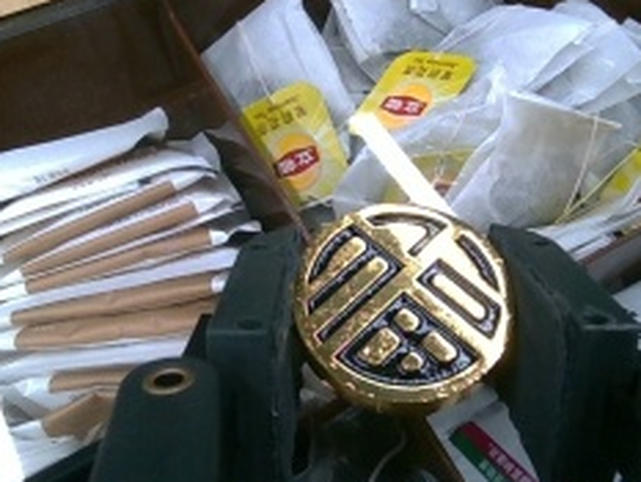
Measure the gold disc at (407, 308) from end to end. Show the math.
Actual span: about 2.8 cm
Endpoints: (295, 308), (507, 308)
Span in pixels = 507 - 295 = 212 px
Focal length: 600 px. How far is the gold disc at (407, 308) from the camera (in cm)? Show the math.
Depth = focal length * actual span / span in pixels = 600 * 2.8 / 212 = 7.9 cm
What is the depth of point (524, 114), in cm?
14.4
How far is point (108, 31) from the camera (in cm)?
16.6
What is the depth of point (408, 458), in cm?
10.6
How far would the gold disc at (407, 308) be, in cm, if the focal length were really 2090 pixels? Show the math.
Depth = focal length * actual span / span in pixels = 2090 * 2.8 / 212 = 27.6 cm
